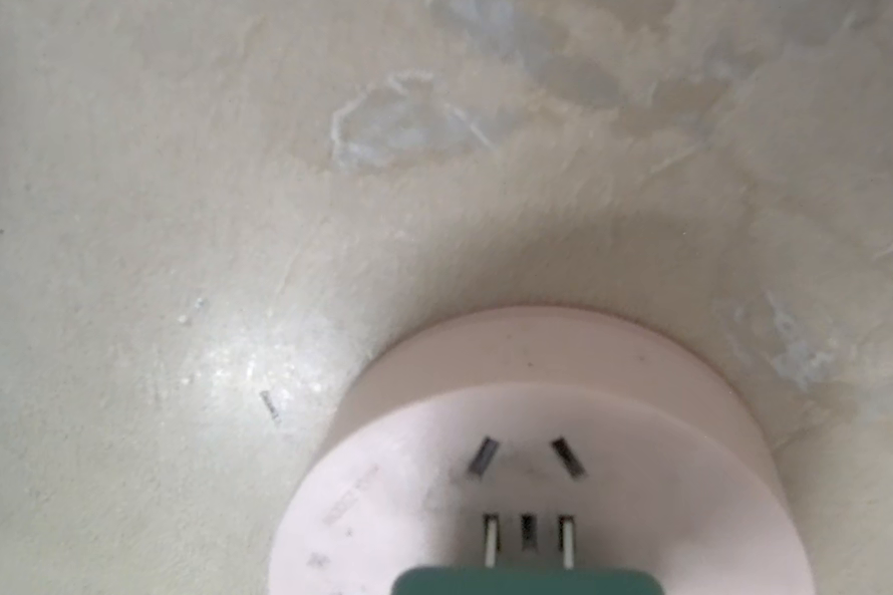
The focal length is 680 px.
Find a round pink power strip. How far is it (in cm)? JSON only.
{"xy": [546, 422], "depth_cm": 11.3}
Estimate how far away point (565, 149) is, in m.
0.115
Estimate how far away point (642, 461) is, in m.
0.114
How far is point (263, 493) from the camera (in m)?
0.153
